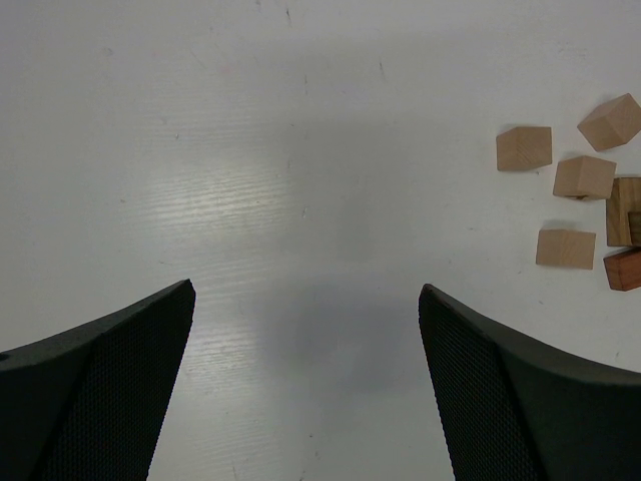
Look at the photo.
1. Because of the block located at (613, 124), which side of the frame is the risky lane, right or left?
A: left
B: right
B
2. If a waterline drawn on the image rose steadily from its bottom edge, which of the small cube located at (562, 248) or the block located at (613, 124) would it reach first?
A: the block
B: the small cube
B
